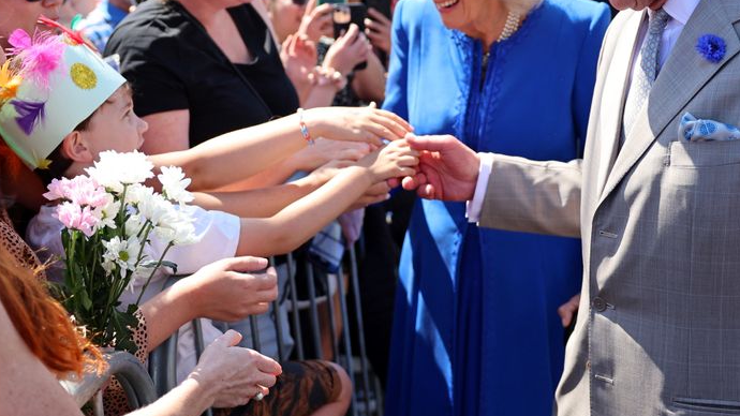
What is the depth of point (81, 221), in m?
2.074
